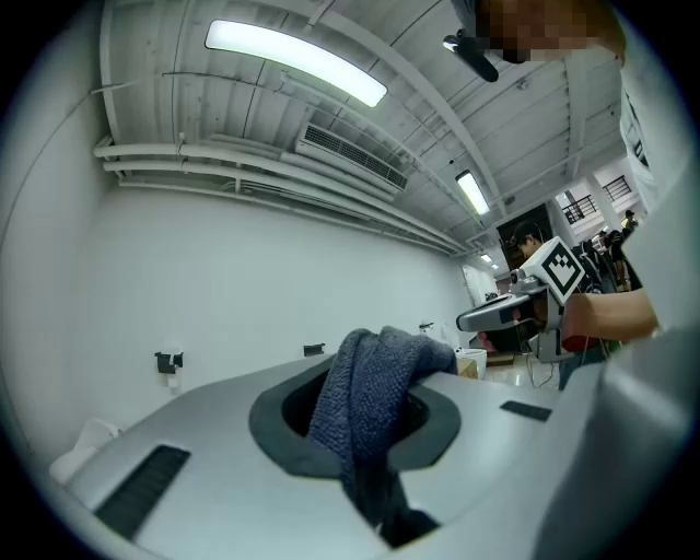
[request] please estimate depth for the dark blue cloth seen at (377, 384)
Roughly is fine. Use a full sentence.
[reply] Looking through the camera, the dark blue cloth seen at (377, 384) is about 7 centimeters away.
[request] Can you tell if the spot at pixel (489, 237) is closer to the camera than the spot at pixel (415, 290)?
[reply] No.
[request] Please identify which of the spot at pixel (268, 164) and the spot at pixel (343, 209) is nearest the camera. Use a full sentence.
[reply] From the camera's viewpoint, the closer of the spot at pixel (268, 164) and the spot at pixel (343, 209) is the spot at pixel (268, 164).
[request] Depth of the spot at pixel (222, 352) from the viewer? Roughly is fine. Use a full sentence.
[reply] In this image, the depth of the spot at pixel (222, 352) is roughly 98 centimeters.
[request] Distance from the spot at pixel (343, 209) to the dark blue cloth seen at (377, 384)? Roughly is fine. Use a full sentence.
[reply] The spot at pixel (343, 209) lies at a distance from the dark blue cloth seen at (377, 384) of about 217 centimeters.
[request] Give the depth of the spot at pixel (468, 327) relative to the camera. Roughly is fine. Use a full sentence.
[reply] The spot at pixel (468, 327) sits 21 centimeters from the camera.
[request] What depth would a depth sensor at the camera report for the spot at pixel (382, 228)? Roughly is fine. Use a full sentence.
[reply] The distance between the lens and the spot at pixel (382, 228) is 250 centimeters.
